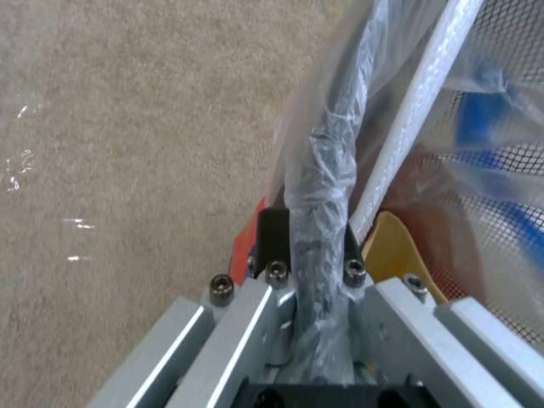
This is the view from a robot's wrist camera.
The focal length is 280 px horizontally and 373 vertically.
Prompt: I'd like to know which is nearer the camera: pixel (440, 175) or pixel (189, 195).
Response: Pixel (440, 175)

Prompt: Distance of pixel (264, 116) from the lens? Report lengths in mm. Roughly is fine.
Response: Approximately 500 millimetres

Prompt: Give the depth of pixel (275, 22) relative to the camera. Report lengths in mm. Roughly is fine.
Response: Approximately 580 millimetres

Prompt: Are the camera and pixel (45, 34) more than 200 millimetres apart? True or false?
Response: True

